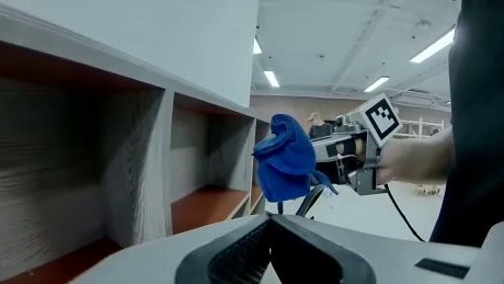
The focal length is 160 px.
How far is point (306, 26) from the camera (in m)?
2.267
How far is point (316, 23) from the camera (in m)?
2.150
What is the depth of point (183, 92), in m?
0.159
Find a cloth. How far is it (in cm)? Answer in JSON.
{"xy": [284, 161], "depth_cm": 23.8}
